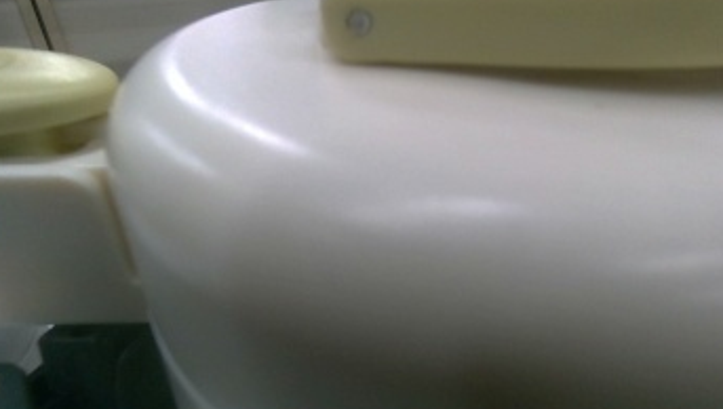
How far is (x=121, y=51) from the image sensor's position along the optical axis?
1.215 meters

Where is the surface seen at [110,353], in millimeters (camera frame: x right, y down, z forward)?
(-37, 22, 68)

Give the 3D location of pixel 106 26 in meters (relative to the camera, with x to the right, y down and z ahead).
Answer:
(-0.632, -0.442, 1.173)

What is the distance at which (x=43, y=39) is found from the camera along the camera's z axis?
1.107 metres

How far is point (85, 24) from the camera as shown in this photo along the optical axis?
1145 mm

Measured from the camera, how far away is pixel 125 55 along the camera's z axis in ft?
4.017

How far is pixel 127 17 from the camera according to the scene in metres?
1.193

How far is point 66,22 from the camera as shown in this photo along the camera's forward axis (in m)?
1.121

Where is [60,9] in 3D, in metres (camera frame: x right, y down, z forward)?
(-0.698, -0.452, 1.104)

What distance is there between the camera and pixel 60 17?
1110mm

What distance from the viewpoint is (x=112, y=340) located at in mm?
68

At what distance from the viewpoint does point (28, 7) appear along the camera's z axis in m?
1.066
